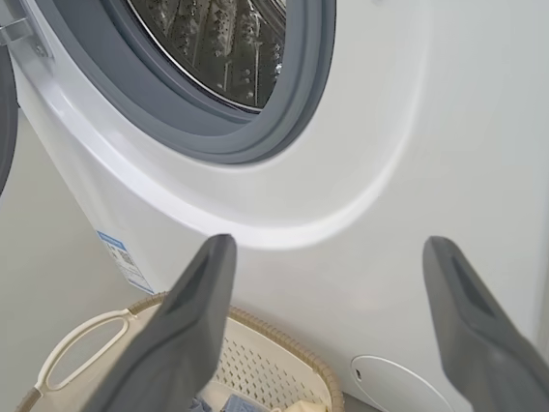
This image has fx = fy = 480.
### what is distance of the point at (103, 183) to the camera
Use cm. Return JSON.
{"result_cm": 58.3}

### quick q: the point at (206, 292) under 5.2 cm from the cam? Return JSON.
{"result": false}

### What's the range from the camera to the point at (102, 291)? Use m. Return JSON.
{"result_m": 0.823}

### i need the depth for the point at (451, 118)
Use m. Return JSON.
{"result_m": 0.242}

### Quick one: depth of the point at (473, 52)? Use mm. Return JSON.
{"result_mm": 216}

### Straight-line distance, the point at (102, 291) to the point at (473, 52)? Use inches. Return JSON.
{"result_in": 29.5}

